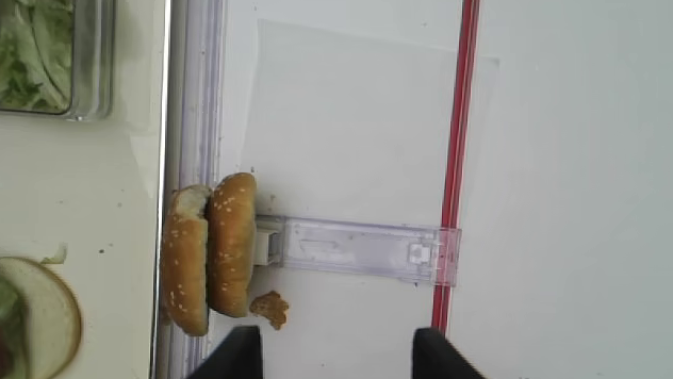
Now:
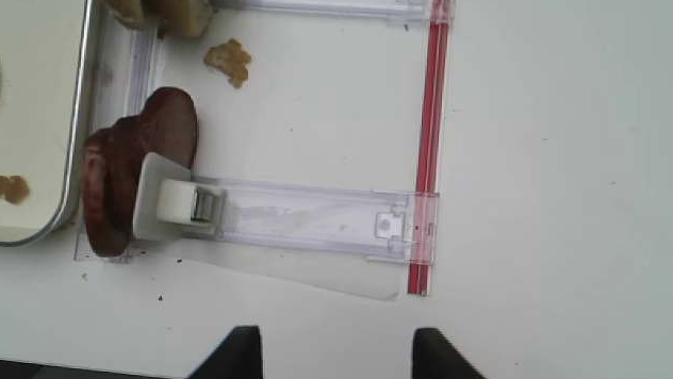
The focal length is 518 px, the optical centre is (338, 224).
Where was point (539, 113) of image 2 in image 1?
[524, 359]
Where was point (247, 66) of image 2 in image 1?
[285, 312]
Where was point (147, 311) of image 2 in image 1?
out of view
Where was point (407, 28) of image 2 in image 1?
[416, 284]
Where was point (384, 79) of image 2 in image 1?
[398, 326]
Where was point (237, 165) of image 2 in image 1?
out of view
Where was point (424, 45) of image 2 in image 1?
[431, 299]
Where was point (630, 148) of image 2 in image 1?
out of view
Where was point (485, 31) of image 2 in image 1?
[481, 290]
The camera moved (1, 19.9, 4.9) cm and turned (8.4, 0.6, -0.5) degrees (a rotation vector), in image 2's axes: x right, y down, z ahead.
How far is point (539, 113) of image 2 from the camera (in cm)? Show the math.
Match in image 1: (524, 359)
Lens distortion: small
Corrected for the turn = (524, 359) rotated by (-8.4, -0.6, 0.5) degrees = (526, 445)
Parallax in y = 445 - 113 = 332 px
Pixels from centre = 445 - 224 = 221 px
Depth = (focal length · move down - pixels from centre · move ahead) / parallax = (518 · 19.9 - 221 · 4.9) / 332 = (10308.2 - 1082.9) / 332 = 9225.3 / 332 = 27.8 cm
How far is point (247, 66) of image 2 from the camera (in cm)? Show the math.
Match in image 1: (285, 312)
Lens distortion: small
Corrected for the turn = (285, 312) rotated by (-8.4, -0.6, 0.5) degrees = (276, 392)
Parallax in y = 392 - 66 = 326 px
Pixels from centre = 392 - 224 = 168 px
Depth = (focal length · move down - pixels from centre · move ahead) / parallax = (518 · 19.9 - 168 · 4.9) / 326 = (10308.2 - 823.2) / 326 = 9485 / 326 = 29.1 cm
